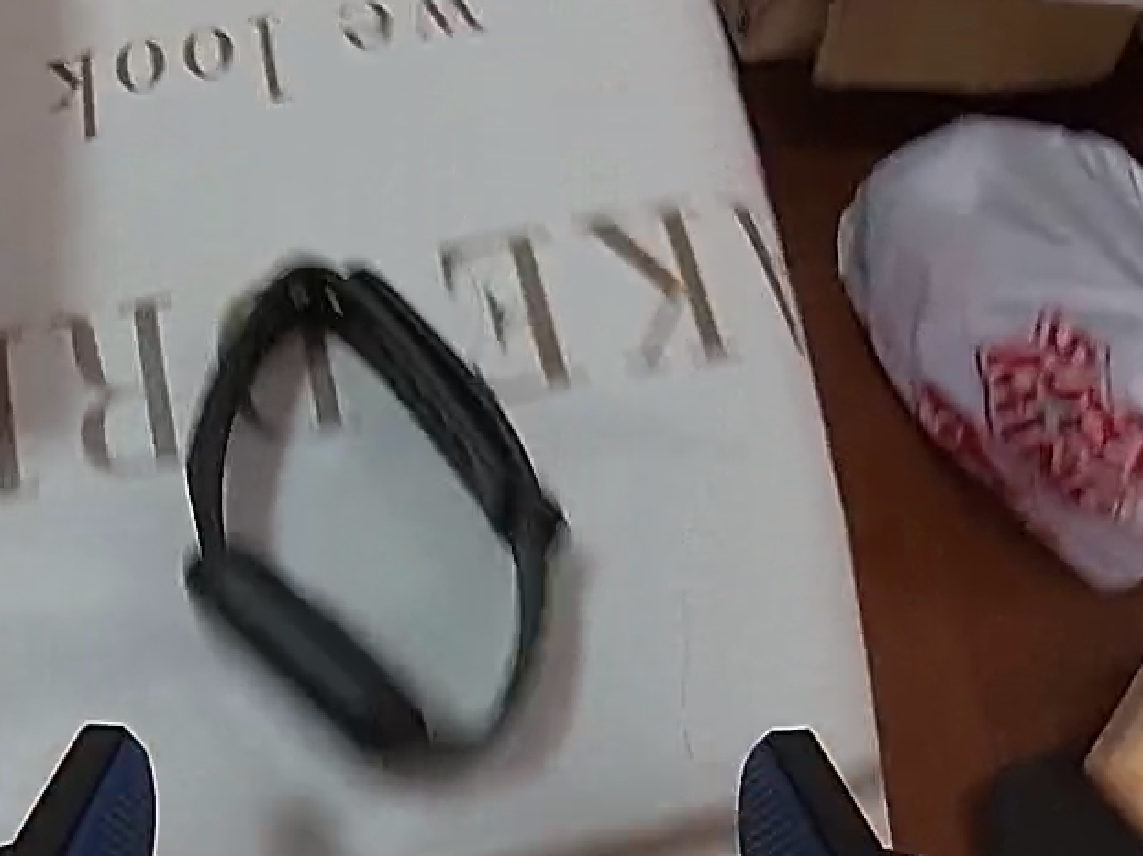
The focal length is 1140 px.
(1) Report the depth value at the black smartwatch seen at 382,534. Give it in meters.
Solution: 0.176m
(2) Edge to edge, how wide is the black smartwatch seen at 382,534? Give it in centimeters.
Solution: 6.8cm
